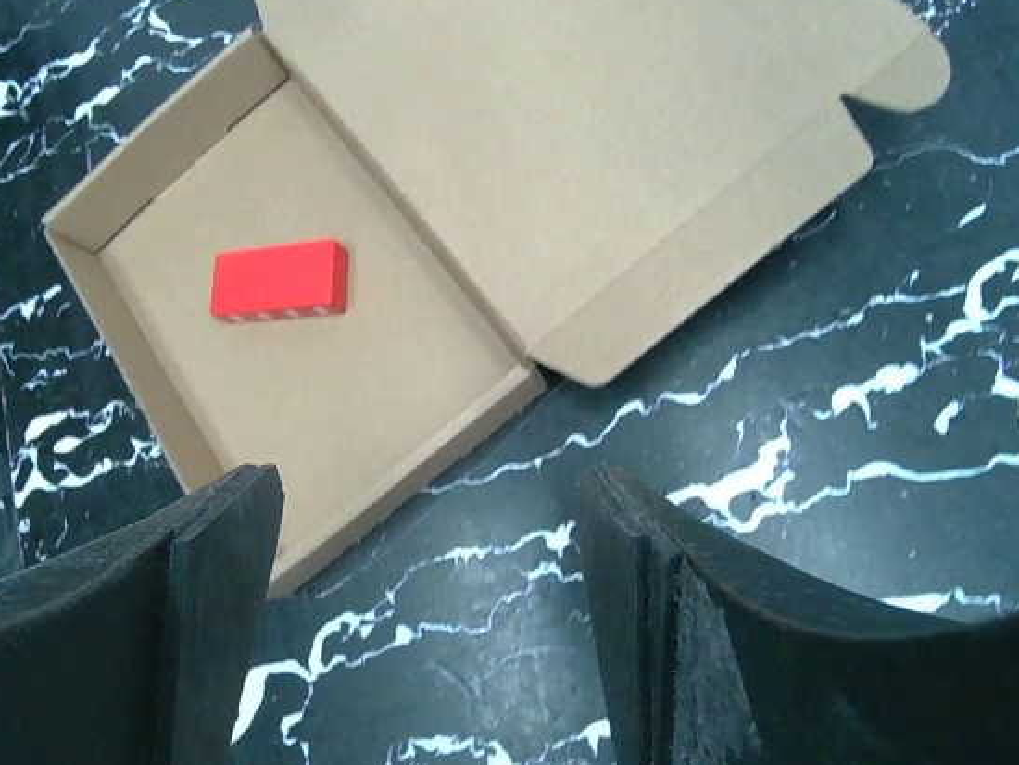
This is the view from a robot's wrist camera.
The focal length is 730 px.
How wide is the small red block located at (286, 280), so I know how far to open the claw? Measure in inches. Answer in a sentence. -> The small red block located at (286, 280) has a width of 1.2 inches.
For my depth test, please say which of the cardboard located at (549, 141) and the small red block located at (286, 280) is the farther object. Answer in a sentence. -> Looking at the cardboard located at (549, 141) and the small red block located at (286, 280), the one further back is the small red block.
